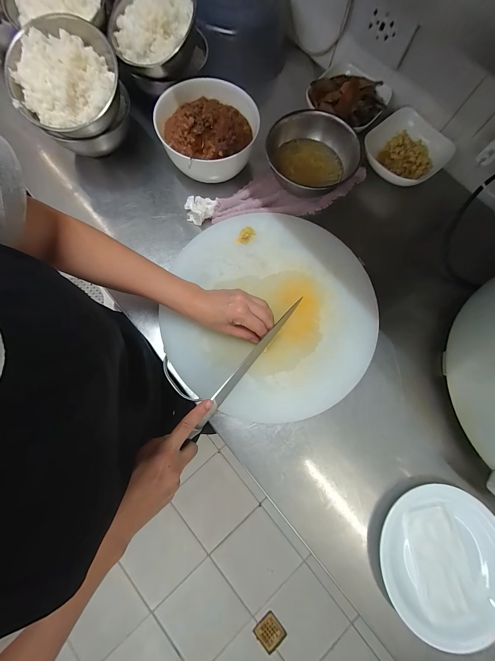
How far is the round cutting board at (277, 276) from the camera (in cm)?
40.7
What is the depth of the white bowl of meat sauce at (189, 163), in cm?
45.5
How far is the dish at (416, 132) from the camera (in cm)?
48.3
